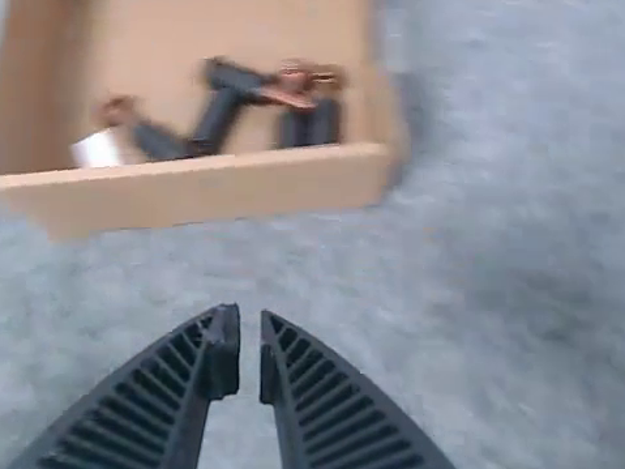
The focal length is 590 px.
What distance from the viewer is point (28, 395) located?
29.7cm

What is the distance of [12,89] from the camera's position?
297mm

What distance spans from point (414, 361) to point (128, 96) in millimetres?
226

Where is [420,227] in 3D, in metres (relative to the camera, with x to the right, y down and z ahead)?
(0.059, -0.004, 0.322)

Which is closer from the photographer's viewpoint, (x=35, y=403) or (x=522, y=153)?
(x=35, y=403)

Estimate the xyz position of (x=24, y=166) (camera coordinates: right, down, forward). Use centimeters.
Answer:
(-15.1, -3.6, 30.3)

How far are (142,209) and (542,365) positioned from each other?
0.708ft

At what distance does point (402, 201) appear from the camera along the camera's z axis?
32.8cm

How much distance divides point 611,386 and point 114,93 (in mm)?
315

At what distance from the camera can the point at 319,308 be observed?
0.309 meters

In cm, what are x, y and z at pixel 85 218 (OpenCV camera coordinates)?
(-12.0, -0.8, 30.6)

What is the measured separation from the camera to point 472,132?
0.341 m

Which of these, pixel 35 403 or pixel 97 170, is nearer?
pixel 97 170

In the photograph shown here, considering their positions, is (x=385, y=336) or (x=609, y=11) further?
(x=609, y=11)

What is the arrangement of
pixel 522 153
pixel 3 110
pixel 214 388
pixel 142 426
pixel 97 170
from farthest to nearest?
1. pixel 522 153
2. pixel 3 110
3. pixel 97 170
4. pixel 214 388
5. pixel 142 426

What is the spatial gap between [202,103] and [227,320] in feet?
0.818

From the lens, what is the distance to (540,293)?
308 millimetres

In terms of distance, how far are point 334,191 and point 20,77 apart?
0.176 meters

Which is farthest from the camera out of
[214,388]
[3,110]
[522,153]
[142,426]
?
[522,153]

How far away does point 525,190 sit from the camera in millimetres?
328

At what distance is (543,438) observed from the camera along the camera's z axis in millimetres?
285

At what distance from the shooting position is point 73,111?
35.0 centimetres

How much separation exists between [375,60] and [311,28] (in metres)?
0.068
